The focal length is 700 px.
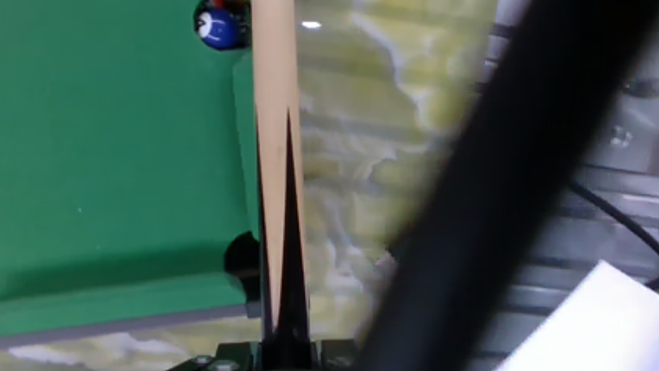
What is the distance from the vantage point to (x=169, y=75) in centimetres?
40.1

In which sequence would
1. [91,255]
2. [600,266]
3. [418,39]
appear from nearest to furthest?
[91,255] → [600,266] → [418,39]

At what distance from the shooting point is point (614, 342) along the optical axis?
1.554ft

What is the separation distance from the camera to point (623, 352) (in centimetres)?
47.8

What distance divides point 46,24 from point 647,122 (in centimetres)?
40.6

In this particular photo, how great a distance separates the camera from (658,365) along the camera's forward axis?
50.9 centimetres

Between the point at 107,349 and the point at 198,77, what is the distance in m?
0.219

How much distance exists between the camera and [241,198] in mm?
429

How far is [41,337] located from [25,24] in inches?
7.10

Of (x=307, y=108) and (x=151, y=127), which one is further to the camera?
(x=307, y=108)

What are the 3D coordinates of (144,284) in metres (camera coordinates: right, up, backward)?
(-0.110, -0.059, -0.416)

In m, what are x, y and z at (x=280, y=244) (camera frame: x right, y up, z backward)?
(-0.011, -0.014, -0.163)

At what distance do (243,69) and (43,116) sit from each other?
0.117 m

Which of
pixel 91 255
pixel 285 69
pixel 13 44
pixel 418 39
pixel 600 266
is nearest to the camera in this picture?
pixel 285 69

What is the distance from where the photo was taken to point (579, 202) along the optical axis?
540 mm

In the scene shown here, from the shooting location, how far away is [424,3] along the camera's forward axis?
0.474 meters

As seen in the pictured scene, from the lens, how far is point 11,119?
0.389 meters

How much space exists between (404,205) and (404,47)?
0.369 feet

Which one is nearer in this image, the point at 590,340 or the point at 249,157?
the point at 249,157

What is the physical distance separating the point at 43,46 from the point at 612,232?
0.425 meters

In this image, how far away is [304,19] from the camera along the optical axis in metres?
0.461

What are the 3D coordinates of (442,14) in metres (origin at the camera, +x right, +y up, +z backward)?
(0.075, 0.115, -0.478)

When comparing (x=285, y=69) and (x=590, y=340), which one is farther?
(x=590, y=340)
